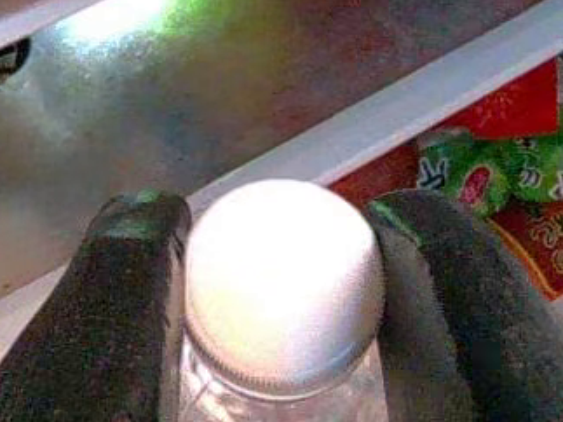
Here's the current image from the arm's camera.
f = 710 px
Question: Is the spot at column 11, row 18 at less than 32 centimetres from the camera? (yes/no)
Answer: yes

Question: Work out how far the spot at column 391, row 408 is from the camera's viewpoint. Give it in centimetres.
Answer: 9.5 centimetres

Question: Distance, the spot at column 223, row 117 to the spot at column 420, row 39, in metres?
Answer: 0.128 metres

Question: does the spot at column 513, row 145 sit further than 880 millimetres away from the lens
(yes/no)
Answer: no

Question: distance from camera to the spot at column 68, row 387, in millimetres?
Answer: 60 millimetres

